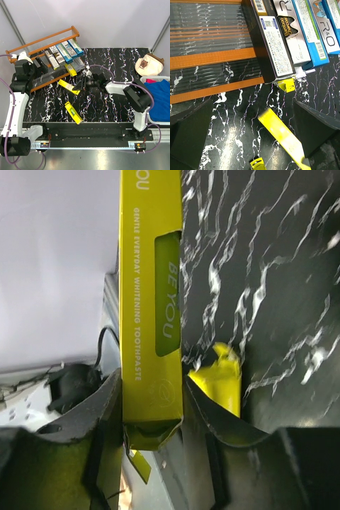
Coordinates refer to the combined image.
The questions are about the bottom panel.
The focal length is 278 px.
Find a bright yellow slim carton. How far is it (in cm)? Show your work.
Pixel: (149, 297)
Edge pixels: (119, 311), (179, 310)
Span in pixels = √((179 - 119)² + (311 - 310)²) = 60 px
Physical span ≈ 3.0 cm
Distance from the camera = focal length × physical span / span in pixels = 278 × 3.0 / 60 = 13.9 cm
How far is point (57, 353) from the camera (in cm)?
78.4
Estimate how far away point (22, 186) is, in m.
0.484
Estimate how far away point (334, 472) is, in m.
0.030
